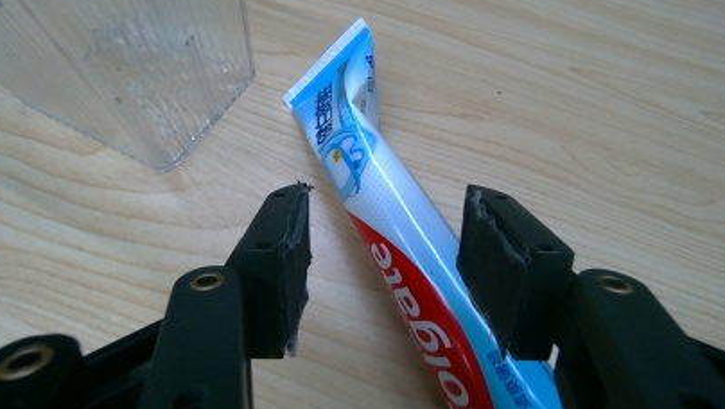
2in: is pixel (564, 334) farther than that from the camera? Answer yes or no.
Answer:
yes
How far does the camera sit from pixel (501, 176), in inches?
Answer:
I'd estimate 7.7in.
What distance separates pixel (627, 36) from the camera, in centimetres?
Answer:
Pixel (627, 36) sits about 25.3cm away.
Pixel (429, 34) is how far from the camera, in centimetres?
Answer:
Depth: 24.3cm.
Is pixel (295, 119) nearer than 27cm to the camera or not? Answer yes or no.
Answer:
yes
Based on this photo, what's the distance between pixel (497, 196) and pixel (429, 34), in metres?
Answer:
Around 0.181m, point to point.
